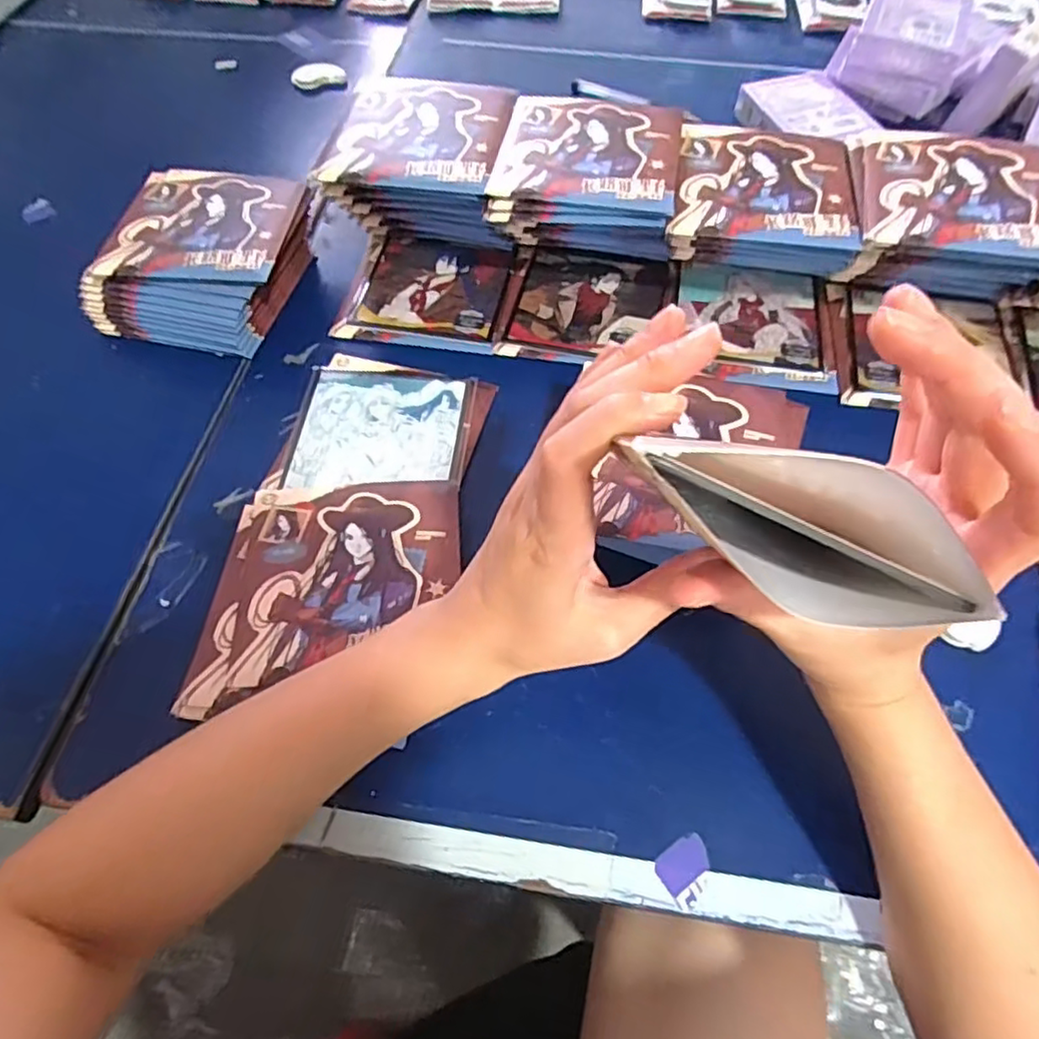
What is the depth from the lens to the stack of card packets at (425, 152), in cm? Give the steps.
Edge pixels: (315, 166), (494, 165)
True size across the line of sight ~ 13.4 cm
Size in pixels = sqrt((494 - 315)**2 + (166 - 165)**2) = 179 px
Focal length ~ 650 px
Distance from the camera = focal length * true size / size in pixels = 650 * 13.4 / 179 = 48.7 cm
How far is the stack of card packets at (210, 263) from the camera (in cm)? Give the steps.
Edge pixels: (84, 269), (306, 269)
True size across the line of sight ~ 16.0 cm
Size in pixels = 306 - 84 = 222 px
Distance from the camera = focal length * true size / size in pixels = 650 * 16.0 / 222 = 46.8 cm
